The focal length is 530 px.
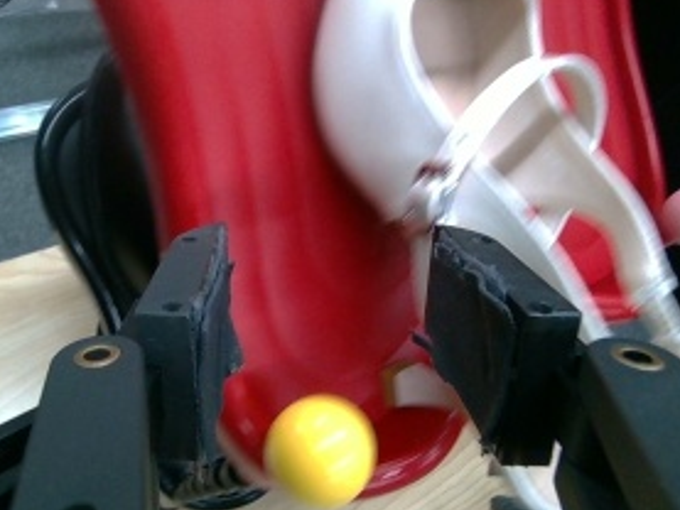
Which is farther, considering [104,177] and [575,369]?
[104,177]

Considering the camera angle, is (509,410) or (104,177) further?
(104,177)

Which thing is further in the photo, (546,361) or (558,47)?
(558,47)

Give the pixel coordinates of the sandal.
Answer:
[479, 126]

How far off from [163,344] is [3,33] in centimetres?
163.5

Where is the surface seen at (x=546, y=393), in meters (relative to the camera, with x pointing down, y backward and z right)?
(0.020, -0.082, 0.030)

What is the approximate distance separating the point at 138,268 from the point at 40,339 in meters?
0.196

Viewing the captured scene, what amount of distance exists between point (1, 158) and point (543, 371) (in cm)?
137.0

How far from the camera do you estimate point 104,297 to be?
0.321 m

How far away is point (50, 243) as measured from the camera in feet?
3.649

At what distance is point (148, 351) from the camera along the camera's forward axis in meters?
0.074

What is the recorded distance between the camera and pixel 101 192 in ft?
1.008

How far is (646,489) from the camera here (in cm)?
5.8

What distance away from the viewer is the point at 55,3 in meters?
1.436

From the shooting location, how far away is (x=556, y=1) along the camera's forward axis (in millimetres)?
286

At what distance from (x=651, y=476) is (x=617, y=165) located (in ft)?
0.957

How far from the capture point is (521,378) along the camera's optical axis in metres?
0.081

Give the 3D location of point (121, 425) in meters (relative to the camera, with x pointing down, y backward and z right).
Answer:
(0.019, -0.058, -0.025)
